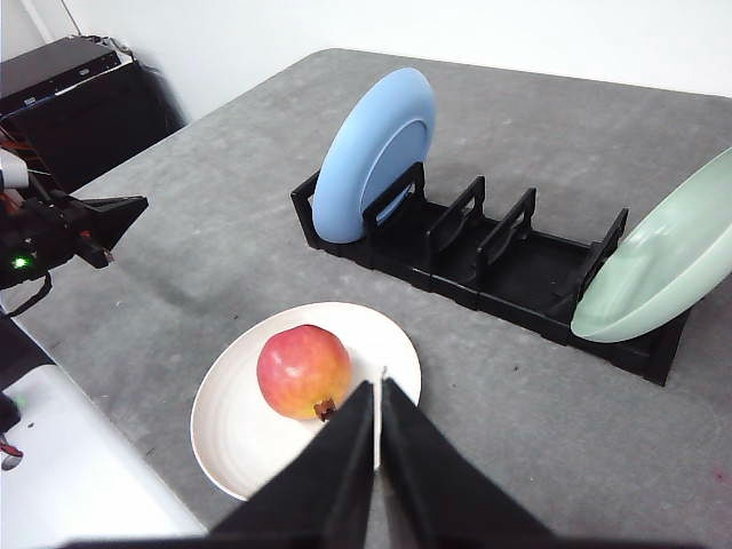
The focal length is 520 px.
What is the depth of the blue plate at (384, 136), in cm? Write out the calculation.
Real size ≈ 17.8 cm
Opposite edges: (315, 225), (428, 84)
Size in pixels = sqrt((428 - 315)^2 + (225 - 84)^2) = 181 px
Depth = focal length * real size / size in pixels = 520 * 17.8 / 181 = 51.1 cm
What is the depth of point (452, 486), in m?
0.08
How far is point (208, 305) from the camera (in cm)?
58.4
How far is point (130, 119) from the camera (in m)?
1.62
